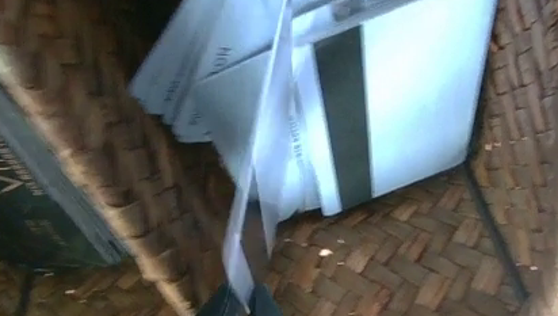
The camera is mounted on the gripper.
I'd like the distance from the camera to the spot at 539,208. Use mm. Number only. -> 146
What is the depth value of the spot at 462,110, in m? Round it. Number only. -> 0.18
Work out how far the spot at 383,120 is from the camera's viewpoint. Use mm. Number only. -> 178
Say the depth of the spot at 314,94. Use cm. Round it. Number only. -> 16
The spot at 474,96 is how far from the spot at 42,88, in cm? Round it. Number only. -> 13
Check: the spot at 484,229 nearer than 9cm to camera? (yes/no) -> no
